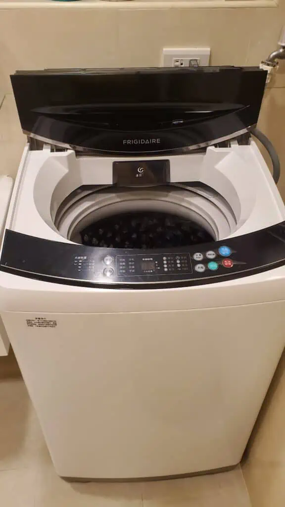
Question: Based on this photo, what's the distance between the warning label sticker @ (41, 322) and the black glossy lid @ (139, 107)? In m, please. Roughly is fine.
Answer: 0.49 meters.

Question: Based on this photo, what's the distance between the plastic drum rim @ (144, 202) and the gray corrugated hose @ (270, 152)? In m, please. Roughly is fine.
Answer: 0.30 meters.

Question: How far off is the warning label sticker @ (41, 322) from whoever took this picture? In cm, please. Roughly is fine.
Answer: 114 centimeters.

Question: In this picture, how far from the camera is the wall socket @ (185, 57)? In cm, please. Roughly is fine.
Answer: 144 centimeters.

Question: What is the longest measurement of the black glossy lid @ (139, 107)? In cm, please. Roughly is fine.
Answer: 51 centimeters.

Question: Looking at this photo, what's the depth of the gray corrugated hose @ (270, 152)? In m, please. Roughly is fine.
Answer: 1.40 meters.

